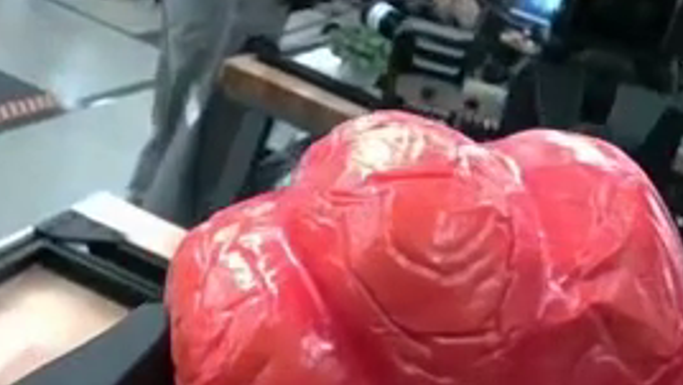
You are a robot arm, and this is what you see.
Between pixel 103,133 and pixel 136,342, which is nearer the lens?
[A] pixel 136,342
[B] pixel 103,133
[A] pixel 136,342
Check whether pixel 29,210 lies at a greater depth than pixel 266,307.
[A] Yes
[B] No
[A] Yes
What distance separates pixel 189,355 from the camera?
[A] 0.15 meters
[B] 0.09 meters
[B] 0.09 meters
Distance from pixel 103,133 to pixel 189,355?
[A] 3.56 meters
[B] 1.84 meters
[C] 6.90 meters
[A] 3.56 meters
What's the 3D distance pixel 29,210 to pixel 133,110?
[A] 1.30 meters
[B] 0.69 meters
[A] 1.30 meters
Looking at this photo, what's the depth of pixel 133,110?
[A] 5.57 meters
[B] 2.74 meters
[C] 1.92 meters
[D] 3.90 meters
[D] 3.90 meters
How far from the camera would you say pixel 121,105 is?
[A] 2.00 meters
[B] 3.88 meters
[B] 3.88 meters
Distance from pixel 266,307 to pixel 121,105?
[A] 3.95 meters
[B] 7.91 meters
[A] 3.95 meters
